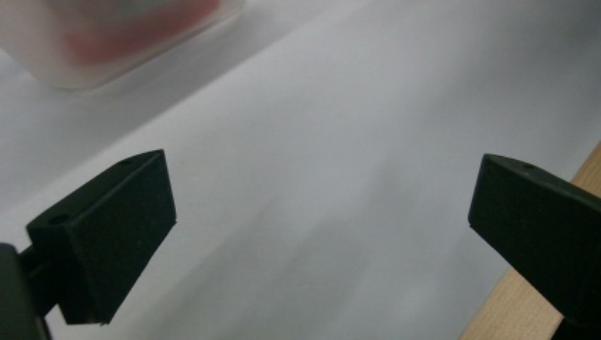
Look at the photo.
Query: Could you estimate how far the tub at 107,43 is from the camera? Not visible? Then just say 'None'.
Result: Approximately 0.155 m.
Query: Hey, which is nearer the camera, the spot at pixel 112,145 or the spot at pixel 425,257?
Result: The spot at pixel 425,257 is nearer.
